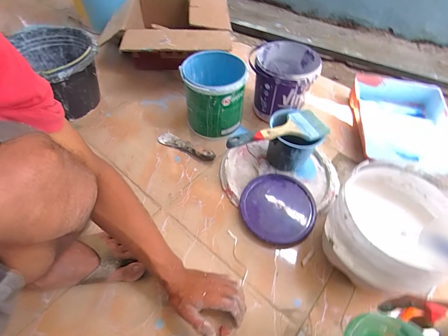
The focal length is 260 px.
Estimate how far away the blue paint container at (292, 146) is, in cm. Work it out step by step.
Edge pixels: (301, 111), (267, 151)
Real span across the view ≈ 14.2 cm
Apparent span = √((301 − 267)² + (151 − 111)²) = 52 px
Distance = focal length × real span / apparent span = 260 × 14.2 / 52 = 71.0 cm
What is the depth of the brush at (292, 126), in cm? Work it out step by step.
Edge pixels: (227, 139), (330, 130)
Real span across the view ≈ 25.2 cm
Apparent span = √((330 − 227)² + (139 − 130)²) = 103 px
Distance = focal length × real span / apparent span = 260 × 25.2 / 103 = 63.6 cm
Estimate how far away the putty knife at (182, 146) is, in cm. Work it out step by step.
Edge pixels: (159, 136), (215, 158)
Real span across the view ≈ 17.6 cm
Apparent span = √((215 − 159)² + (158 − 136)²) = 60 px
Distance = focal length × real span / apparent span = 260 × 17.6 / 60 = 76.3 cm
